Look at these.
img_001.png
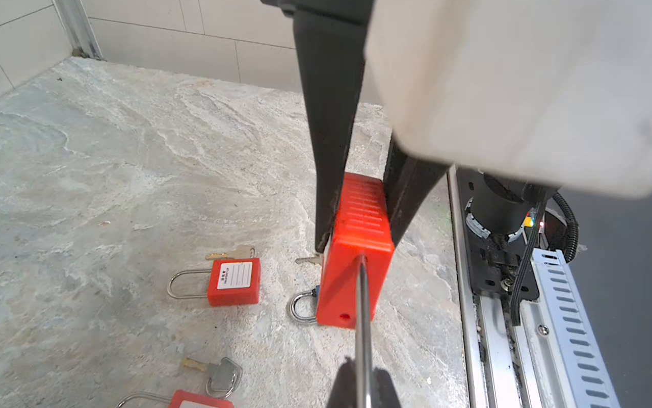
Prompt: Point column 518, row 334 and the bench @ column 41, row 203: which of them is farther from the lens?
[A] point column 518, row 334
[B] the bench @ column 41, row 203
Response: B

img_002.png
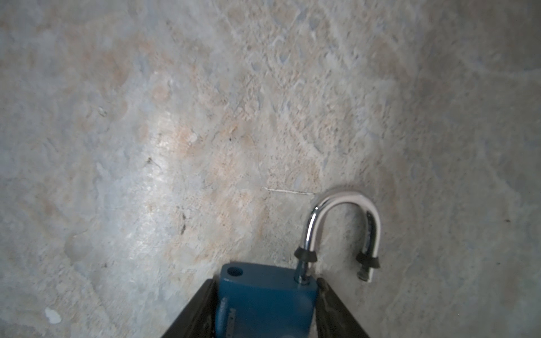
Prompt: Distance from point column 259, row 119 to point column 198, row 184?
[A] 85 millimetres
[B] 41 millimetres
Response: B

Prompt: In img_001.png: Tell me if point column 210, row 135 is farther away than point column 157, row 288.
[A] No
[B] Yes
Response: B

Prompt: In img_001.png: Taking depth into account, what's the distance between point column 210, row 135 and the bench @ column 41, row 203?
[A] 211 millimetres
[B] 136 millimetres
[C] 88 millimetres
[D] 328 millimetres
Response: A

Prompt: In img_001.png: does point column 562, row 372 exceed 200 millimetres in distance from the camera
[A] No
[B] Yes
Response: B

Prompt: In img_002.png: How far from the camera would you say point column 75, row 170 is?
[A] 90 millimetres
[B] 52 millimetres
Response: A

